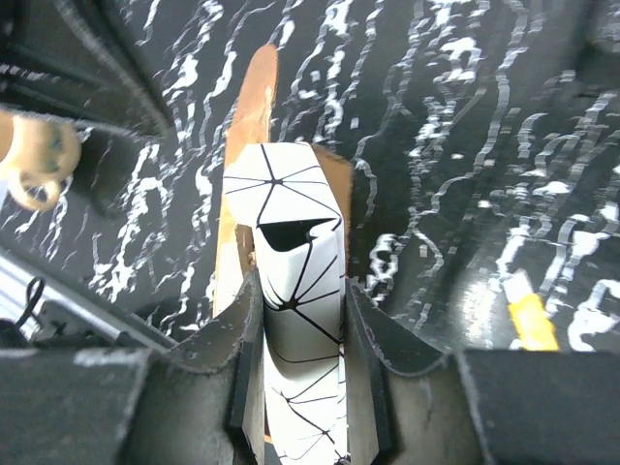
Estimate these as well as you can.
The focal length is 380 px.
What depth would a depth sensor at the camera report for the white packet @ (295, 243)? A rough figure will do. 0.11 meters
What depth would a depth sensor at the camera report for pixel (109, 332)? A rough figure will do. 0.46 meters
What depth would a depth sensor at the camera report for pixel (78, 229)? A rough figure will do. 0.49 meters
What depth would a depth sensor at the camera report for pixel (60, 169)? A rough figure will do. 0.46 meters
